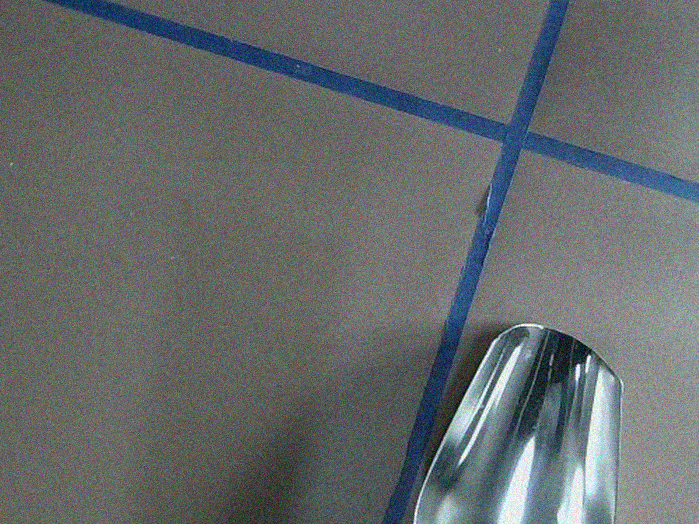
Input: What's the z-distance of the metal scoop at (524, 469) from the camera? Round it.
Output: around 13 inches
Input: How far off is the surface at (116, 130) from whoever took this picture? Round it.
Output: around 14 inches
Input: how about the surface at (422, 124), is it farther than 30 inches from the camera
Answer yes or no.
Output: no
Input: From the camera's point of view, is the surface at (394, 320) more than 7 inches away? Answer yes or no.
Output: yes
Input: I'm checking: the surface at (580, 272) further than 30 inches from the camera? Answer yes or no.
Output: no
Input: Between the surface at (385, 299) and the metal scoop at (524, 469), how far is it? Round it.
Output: around 4 inches
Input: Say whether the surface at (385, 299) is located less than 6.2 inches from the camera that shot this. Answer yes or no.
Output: no
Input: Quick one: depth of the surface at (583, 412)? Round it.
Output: around 13 inches
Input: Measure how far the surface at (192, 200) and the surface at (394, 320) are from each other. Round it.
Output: around 5 inches
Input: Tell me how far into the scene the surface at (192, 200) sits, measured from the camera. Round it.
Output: around 14 inches
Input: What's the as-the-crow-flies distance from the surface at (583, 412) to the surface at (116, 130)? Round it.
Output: around 11 inches
